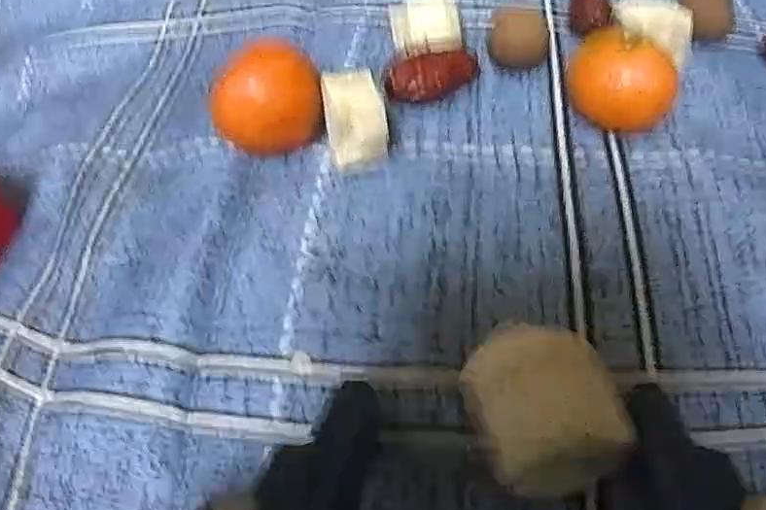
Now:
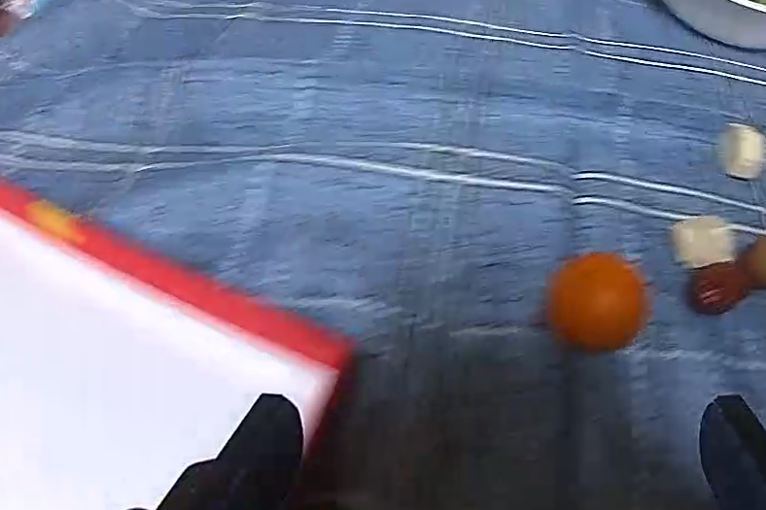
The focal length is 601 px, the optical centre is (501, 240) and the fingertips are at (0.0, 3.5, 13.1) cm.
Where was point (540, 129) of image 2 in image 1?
out of view
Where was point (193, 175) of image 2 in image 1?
out of view
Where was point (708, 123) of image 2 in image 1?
out of view
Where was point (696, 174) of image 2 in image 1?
out of view
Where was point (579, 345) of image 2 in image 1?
[247, 148]
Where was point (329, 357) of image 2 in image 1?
out of view
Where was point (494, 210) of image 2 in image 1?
[223, 41]
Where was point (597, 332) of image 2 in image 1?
[256, 128]
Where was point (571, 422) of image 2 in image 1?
[229, 230]
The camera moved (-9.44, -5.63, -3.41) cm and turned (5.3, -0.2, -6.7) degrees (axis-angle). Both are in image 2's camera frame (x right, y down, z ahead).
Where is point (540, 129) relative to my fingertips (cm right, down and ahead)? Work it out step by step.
Same point in image 1: out of view, so can't triangulate
Depth by eye ≈ 27.7 cm
Right of the camera = (x - centre x) * depth / focal length = (540 - 501) * 27.7 / 601 = 1.8 cm
Down from the camera = (y - centre y) * depth / focal length = (129 - 240) * 27.7 / 601 = -5.1 cm
Offset = (right, down, depth) - fingertips = (1.8, -5.1, 27.7) - (0.0, 3.5, 13.1) = (1.8, -8.6, 14.6) cm
Would closing now pinch that exact spot? no
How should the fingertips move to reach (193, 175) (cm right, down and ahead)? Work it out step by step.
Same point in image 1: out of view, so can't triangulate
Depth by eye ≈ 23.5 cm
Right of the camera ≈ -13.3 cm
Down from the camera ≈ -2.8 cm
Offset = (right, down, depth) - fingertips = (-13.3, -2.8, 23.5) - (0.0, 3.5, 13.1) = (-13.3, -6.3, 10.4) cm
Would closing now pinch that exact spot? no
